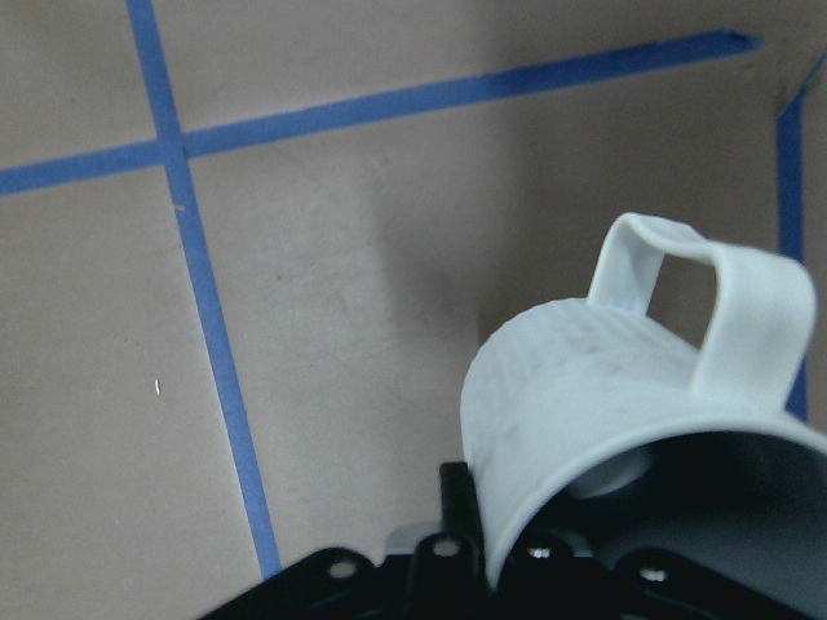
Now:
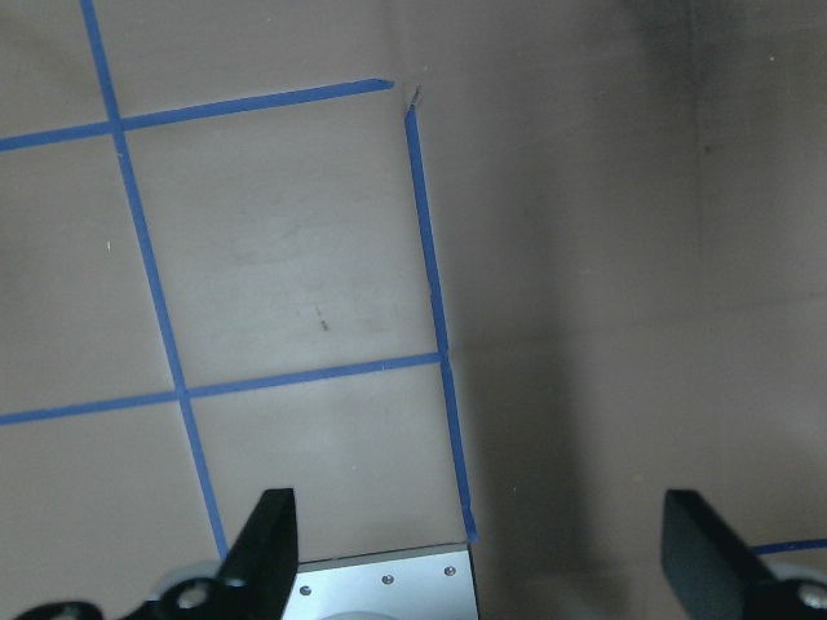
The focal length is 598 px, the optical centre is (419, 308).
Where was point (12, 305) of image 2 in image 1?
out of view
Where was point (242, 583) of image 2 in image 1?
on the gripper
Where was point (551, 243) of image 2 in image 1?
out of view
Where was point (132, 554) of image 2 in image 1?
out of view
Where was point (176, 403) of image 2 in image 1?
out of view
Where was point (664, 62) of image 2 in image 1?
out of view
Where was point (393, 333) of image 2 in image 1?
hidden
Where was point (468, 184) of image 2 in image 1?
out of view
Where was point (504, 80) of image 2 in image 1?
out of view
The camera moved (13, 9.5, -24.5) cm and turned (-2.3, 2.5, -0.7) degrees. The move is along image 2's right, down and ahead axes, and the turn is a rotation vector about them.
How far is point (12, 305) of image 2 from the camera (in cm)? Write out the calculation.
Same point in image 1: out of view, so can't triangulate
Depth: about 51.6 cm
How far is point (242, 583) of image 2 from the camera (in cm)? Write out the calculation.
Same point in image 1: it moves with the camera, so can't triangulate
Depth: about 11.1 cm
